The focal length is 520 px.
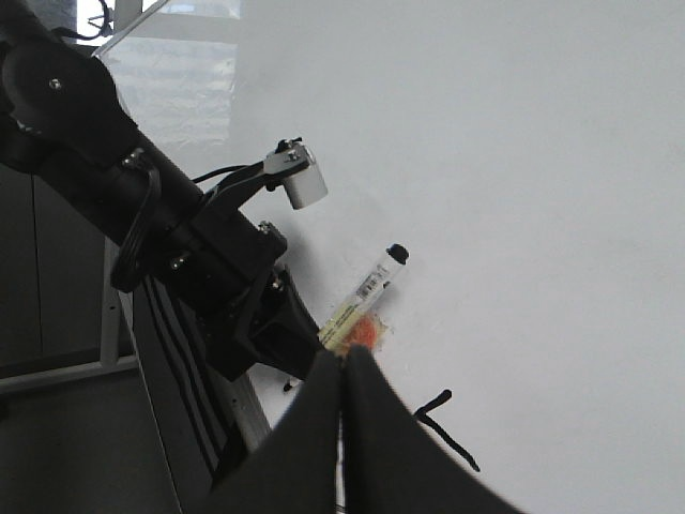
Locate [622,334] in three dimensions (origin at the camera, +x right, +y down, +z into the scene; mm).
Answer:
(157, 51, 301)

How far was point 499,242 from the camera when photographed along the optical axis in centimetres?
36.0

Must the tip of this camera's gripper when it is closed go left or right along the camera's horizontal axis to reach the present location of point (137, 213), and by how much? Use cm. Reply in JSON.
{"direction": "left", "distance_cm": 11.2}

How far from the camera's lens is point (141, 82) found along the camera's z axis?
68.2cm

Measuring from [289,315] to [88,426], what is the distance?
1.181 metres

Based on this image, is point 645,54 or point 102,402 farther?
point 102,402

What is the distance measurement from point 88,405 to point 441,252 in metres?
1.236

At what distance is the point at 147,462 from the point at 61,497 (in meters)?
0.182

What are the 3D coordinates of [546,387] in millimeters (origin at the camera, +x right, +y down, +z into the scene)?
(116, 82, 306)

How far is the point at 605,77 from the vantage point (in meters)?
0.373

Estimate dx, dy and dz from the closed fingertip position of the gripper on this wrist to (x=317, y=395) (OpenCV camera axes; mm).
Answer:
(-6, -6, -28)

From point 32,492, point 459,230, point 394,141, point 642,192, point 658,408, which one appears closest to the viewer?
point 658,408

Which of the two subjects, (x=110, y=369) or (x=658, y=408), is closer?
(x=658, y=408)

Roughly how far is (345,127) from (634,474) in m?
0.339

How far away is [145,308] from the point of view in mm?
736

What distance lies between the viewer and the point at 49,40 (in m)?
0.261

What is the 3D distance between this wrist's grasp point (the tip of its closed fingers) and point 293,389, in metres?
0.268

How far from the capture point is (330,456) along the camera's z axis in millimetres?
73

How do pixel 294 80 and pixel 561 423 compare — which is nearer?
pixel 561 423

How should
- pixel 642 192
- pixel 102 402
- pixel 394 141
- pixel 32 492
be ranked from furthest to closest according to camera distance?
1. pixel 102 402
2. pixel 32 492
3. pixel 394 141
4. pixel 642 192

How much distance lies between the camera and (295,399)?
3.49 inches

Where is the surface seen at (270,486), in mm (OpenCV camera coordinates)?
(-9, 30, 65)

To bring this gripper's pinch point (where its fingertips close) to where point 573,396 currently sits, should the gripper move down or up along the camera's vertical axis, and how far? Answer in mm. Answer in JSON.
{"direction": "down", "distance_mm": 53}

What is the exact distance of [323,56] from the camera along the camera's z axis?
533 mm

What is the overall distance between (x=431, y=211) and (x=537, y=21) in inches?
6.94

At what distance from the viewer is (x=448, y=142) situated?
1.368 ft

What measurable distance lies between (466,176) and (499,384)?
158 millimetres
